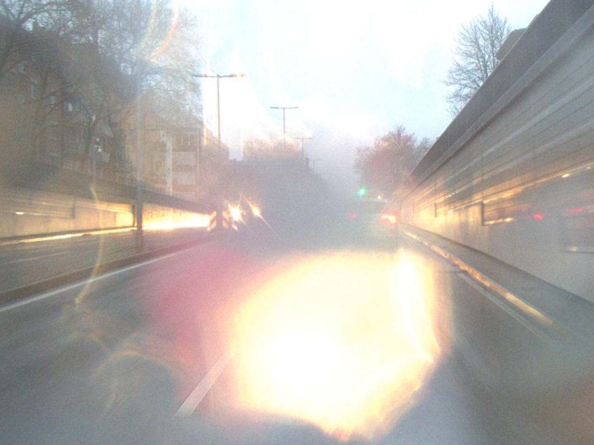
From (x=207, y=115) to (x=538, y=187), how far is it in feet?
83.9

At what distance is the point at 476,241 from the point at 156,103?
51.5 m

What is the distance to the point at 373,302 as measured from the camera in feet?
79.8

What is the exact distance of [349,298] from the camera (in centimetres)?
2428

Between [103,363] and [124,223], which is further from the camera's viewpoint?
[124,223]

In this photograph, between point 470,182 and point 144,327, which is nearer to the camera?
point 144,327

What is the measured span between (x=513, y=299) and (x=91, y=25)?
4908 centimetres

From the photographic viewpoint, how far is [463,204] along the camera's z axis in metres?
25.1

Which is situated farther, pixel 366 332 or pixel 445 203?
pixel 445 203

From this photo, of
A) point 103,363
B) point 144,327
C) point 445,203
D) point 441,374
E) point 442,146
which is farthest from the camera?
point 442,146

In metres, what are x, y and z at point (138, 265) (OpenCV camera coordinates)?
(-3.26, 0.83, 18.92)

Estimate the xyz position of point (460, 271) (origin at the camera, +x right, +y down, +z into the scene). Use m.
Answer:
(3.27, 0.94, 17.86)

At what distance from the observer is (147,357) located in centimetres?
846

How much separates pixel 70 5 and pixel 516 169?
3935 centimetres

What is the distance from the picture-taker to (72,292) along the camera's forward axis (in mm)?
13834

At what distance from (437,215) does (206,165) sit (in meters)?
14.8

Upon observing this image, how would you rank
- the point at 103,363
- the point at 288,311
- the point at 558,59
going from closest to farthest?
the point at 103,363 < the point at 558,59 < the point at 288,311

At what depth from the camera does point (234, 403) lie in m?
6.69

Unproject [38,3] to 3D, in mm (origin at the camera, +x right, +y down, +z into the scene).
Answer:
(-14127, -11489, 50394)

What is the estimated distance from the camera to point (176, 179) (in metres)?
36.7

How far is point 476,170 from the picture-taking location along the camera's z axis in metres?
22.3

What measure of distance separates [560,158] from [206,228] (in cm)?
2506

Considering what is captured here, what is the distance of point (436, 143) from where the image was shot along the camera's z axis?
35.1m
